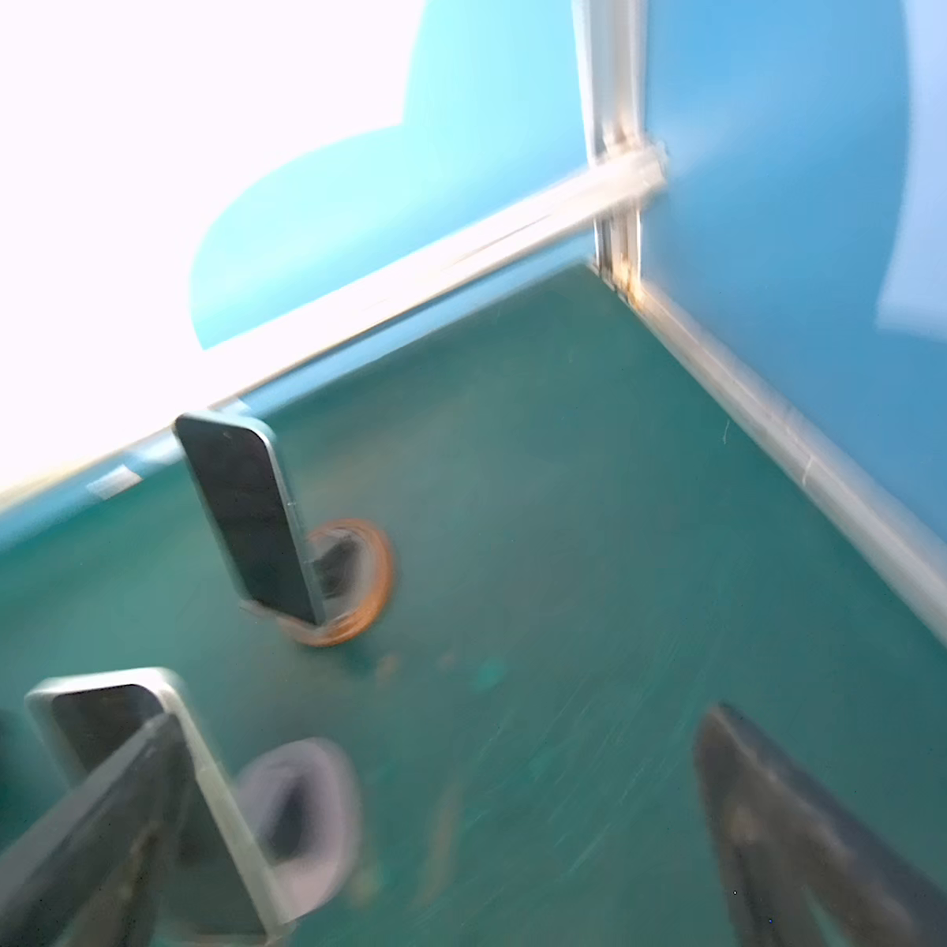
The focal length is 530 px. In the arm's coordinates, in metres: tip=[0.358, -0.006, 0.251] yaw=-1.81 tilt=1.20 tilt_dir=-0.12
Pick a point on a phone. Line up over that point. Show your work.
Phone: pixel (230, 445)
Where the gripper would land: (562, 859)
Offset right in the picture ≈ -0.130 m
Offset up in the picture ≈ 0.158 m
Picture right, in the arm's axes = (cos(yaw), sin(yaw)) = (cos(-1.81), sin(-1.81)) = (-0.237, -0.972)
Picture up, in the arm's axes = (-sin(yaw), cos(yaw)) = (0.972, -0.237)
Move = offset right × picture right + offset up × picture up = -0.130 × (-0.237, -0.972) + 0.158 × (0.972, -0.237) = (0.184, 0.089) m
New position = tip + move = (0.358, -0.006) + (0.184, 0.089) = (0.542, 0.083) m
Distance to move = √(0.184² + 0.089²) = 0.204 m
Lined up already (within 0.02 m)? 0.204 ≥ 0.02, so no
